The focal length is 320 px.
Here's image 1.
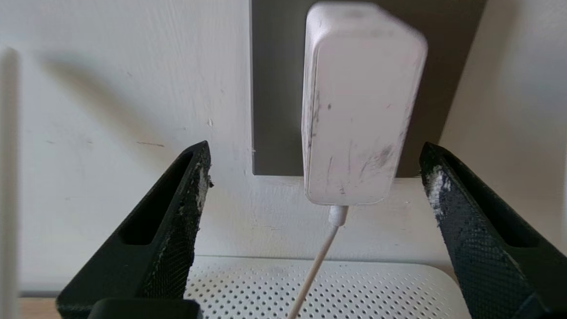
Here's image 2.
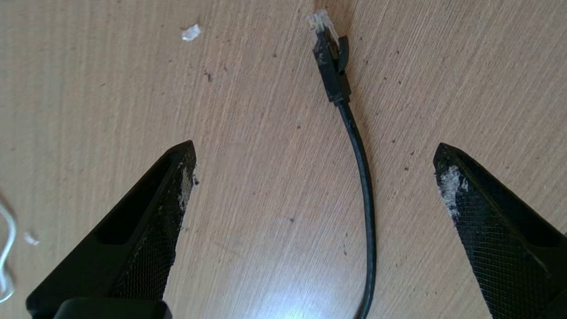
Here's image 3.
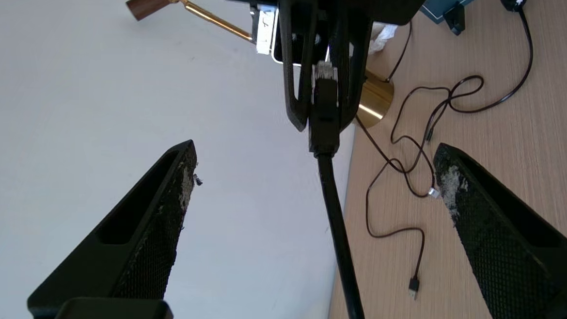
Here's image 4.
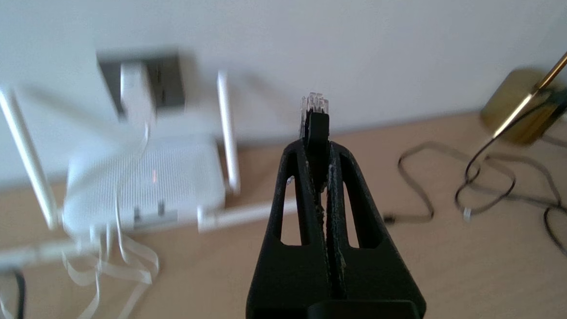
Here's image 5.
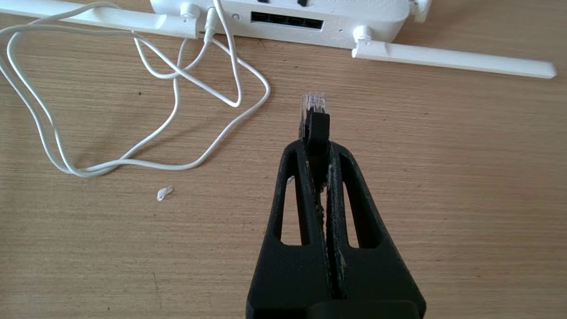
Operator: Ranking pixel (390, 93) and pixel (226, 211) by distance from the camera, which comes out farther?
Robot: pixel (390, 93)
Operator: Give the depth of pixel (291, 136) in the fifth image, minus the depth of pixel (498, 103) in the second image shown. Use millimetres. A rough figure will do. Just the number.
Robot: 82
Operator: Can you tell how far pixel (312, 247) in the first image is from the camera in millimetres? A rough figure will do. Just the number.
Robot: 208
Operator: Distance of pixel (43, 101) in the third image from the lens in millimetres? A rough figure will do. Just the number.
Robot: 471
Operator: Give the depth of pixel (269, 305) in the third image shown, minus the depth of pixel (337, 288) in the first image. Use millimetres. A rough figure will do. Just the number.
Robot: 353
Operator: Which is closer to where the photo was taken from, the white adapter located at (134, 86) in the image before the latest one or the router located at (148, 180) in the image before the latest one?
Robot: white adapter
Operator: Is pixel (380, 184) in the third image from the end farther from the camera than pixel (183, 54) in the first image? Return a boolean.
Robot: true
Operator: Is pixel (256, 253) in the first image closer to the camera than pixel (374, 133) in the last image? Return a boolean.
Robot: true
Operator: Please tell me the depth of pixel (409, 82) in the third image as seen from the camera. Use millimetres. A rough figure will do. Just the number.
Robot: 644
